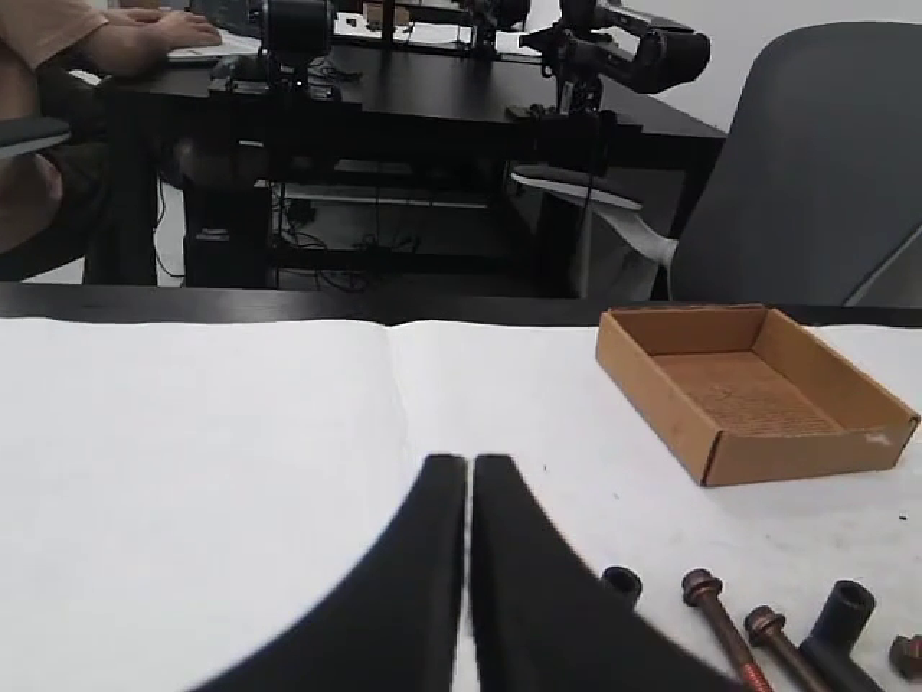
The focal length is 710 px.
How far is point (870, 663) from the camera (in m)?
0.31
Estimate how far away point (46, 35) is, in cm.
104.9
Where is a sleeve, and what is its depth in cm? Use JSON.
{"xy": [39, 29], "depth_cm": 104.4}
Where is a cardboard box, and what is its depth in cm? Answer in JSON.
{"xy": [751, 400], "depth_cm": 51.2}
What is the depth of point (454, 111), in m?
1.29
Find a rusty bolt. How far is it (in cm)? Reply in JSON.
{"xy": [702, 587], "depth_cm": 32.8}
